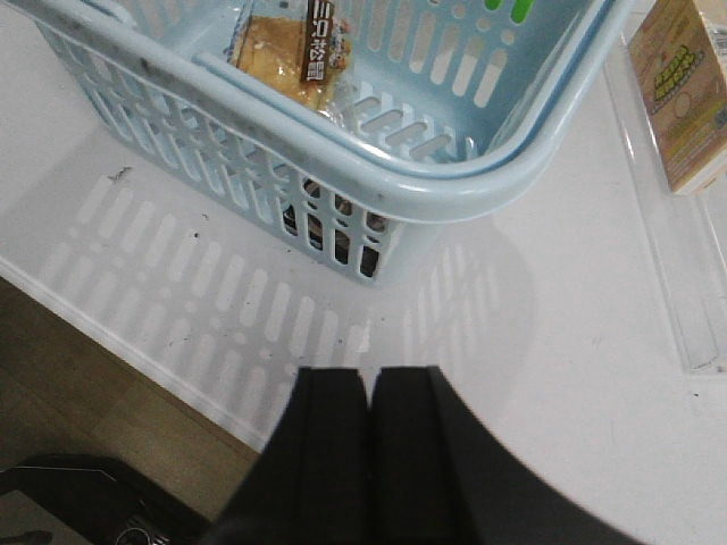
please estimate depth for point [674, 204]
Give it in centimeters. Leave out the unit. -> 44.3
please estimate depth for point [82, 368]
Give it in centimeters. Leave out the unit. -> 111.2
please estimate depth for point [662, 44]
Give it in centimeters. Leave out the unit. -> 45.0
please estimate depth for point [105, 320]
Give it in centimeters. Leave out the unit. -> 36.6
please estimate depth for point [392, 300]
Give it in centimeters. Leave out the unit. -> 38.9
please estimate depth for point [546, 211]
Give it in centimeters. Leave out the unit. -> 43.1
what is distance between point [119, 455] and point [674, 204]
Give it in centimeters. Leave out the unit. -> 101.1
